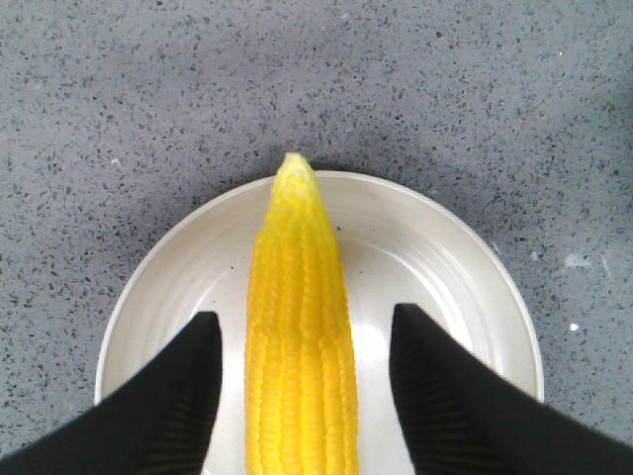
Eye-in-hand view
<question>Which one is less deep in the scene, the spot at pixel (210,334) or the spot at pixel (271,43)?</question>
<answer>the spot at pixel (210,334)</answer>
<question>Is the spot at pixel (321,389) further back in the scene than the spot at pixel (374,53)? True or false?</question>
<answer>false</answer>
<question>Is the spot at pixel (545,277) out past 100 millimetres from the camera? True or false?</question>
<answer>true</answer>
<question>The spot at pixel (590,448) — depth? (in millimeters)</question>
<answer>63 millimetres</answer>
<question>I'm wondering how far the spot at pixel (271,43) is from the spot at pixel (590,448). (in millimeters)</question>
<answer>229 millimetres</answer>
<question>How far are the spot at pixel (545,277) and the spot at pixel (374,53) from each other? (in millimeters)</question>
<answer>146 millimetres</answer>
